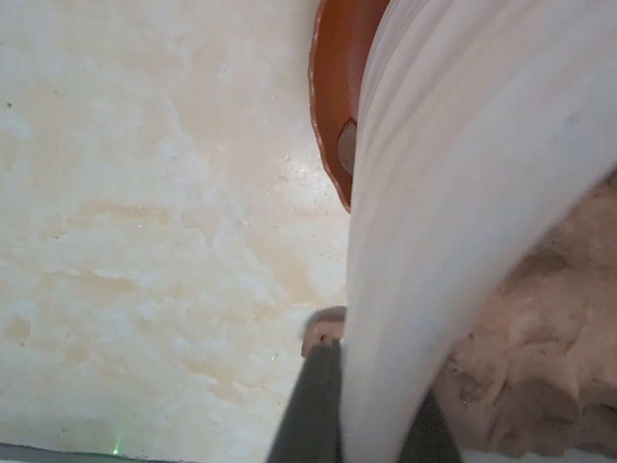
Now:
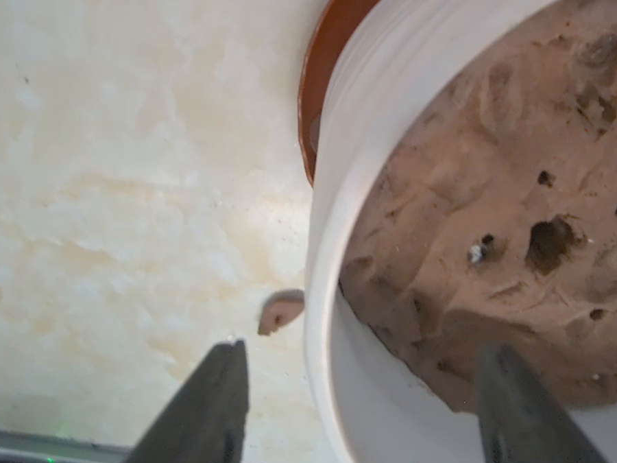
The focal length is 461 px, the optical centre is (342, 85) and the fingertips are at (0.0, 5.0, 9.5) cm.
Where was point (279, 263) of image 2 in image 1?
[318, 279]
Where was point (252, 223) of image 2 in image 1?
[283, 240]
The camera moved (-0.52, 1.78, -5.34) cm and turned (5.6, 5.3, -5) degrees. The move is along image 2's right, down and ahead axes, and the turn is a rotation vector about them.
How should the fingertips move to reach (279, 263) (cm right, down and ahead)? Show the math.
Match in image 1: (318, 279)
Lens distortion: small
With the camera's turn undone = (318, 279) rotated by (-5.6, -5.3, 5) degrees = (253, 332)
Shift in y = 332 - 263 = 69 px
Pixels from centre = 332 - 85 = 247 px
Depth = (focal length · move down - pixels from centre · move ahead) / shift = (461 · 1.78 - 247 · (-5.34)) / 69 = (820.58 - (-1318.98)) / 69 = 2139.56 / 69 = 31.0 cm
Right of the camera ≈ -4.2 cm
Down from the camera ≈ 11.2 cm
From the fingertips = (right, down, depth) - fingertips = (-4.2, 11.2, 31.0) - (0.0, 5.0, 9.5) = (-4.2, 6.2, 21.5) cm
Is that point where the fingertips would close? no
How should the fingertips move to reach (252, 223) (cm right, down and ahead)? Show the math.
Match in image 1: (283, 240)
Lens distortion: small
With the camera's turn undone = (283, 240) rotated by (-5.6, -5.3, 5) degrees = (220, 287)
Shift in y = 287 - 223 = 64 px
Pixels from centre = 287 - 85 = 202 px
Depth = (focal length · move down - pixels from centre · move ahead) / shift = (461 · 1.78 - 202 · (-5.34)) / 64 = (820.58 - (-1078.68)) / 64 = 1899.26 / 64 = 29.7 cm
Right of the camera ≈ -5.8 cm
Down from the camera ≈ 8.4 cm
From the fingertips = (right, down, depth) - fingertips = (-5.8, 8.4, 29.7) - (0.0, 5.0, 9.5) = (-5.8, 3.4, 20.2) cm
Is that point where the fingertips would close? no
